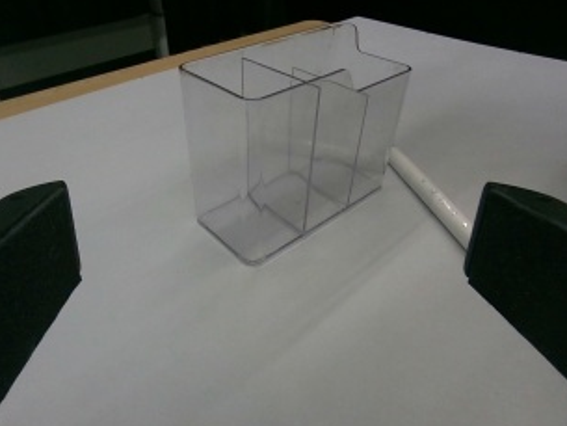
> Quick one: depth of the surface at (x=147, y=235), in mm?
256 millimetres from the camera.
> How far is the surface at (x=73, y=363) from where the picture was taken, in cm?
Its depth is about 18.3 centimetres.
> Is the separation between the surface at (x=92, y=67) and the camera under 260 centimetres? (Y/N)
Y.
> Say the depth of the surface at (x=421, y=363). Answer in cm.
19.5 centimetres.
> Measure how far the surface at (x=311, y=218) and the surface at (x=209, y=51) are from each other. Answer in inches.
Estimated: 17.5 inches.
